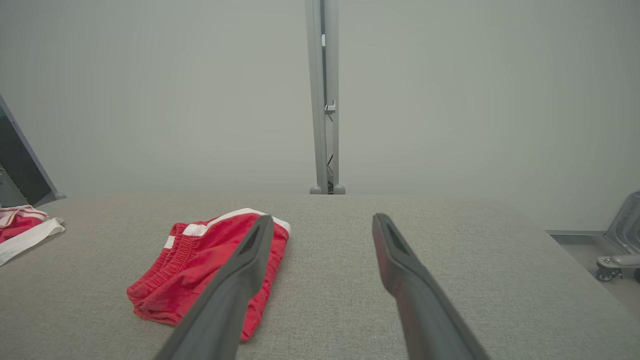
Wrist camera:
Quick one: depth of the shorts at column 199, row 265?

around 25.2 cm

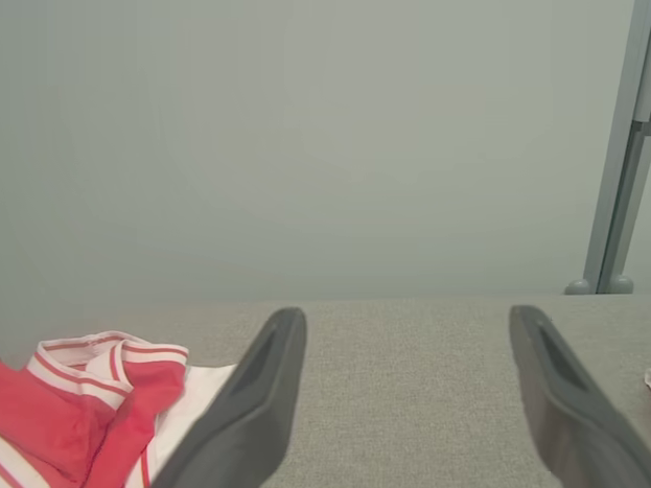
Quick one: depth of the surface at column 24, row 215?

around 76.3 cm

